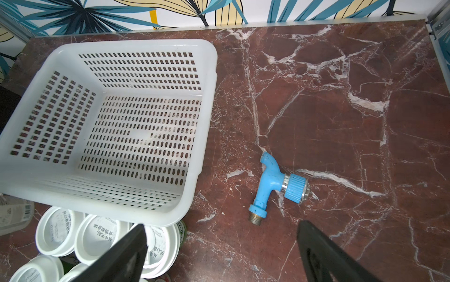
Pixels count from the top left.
**How far should the end effector advance along its axis to be level with the blue plastic tap?**
About 12.3 centimeters, forward only.

**How far do the fingertips need to slide left or right to match up with the blue plastic tap?**
My estimate is 10.4 centimeters to the right.

